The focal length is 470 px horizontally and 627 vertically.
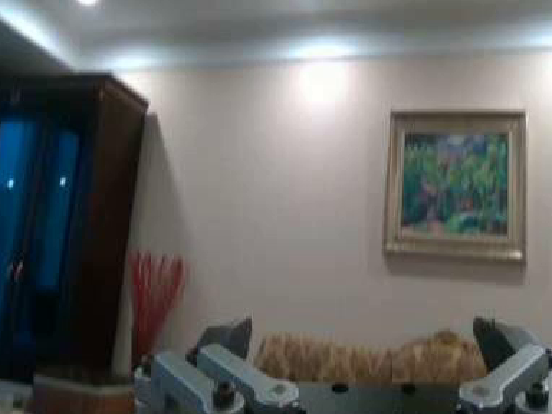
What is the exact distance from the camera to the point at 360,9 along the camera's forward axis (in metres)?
2.807

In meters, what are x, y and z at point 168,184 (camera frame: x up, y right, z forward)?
(0.118, -0.711, 3.268)

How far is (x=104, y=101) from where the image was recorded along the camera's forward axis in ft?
10.064

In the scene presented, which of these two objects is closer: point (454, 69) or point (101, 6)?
point (454, 69)

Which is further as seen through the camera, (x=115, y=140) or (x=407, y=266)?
(x=115, y=140)

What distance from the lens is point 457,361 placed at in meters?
2.155

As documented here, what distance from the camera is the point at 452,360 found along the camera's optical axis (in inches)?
85.53

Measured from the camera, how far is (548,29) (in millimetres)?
2422

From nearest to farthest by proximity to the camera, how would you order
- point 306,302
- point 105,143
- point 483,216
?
point 483,216, point 306,302, point 105,143

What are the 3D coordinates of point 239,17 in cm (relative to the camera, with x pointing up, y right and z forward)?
(95.1, -23.9, 313.2)

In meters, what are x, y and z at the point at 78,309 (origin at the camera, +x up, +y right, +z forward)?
(-0.455, -1.163, 2.974)

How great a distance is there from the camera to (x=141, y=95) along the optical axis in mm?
3487

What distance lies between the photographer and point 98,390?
227.9 cm

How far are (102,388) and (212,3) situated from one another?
182.8 cm

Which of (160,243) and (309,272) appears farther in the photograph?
(160,243)

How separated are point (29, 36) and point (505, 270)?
3.250m

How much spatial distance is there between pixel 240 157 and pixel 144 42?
106.9 cm

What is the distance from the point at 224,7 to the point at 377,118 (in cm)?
114.9

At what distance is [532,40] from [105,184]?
2.681 m

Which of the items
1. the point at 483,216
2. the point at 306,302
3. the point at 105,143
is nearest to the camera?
the point at 483,216

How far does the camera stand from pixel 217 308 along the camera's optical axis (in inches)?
115.28

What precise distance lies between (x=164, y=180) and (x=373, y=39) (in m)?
1.565

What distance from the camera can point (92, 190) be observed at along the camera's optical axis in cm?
302.6
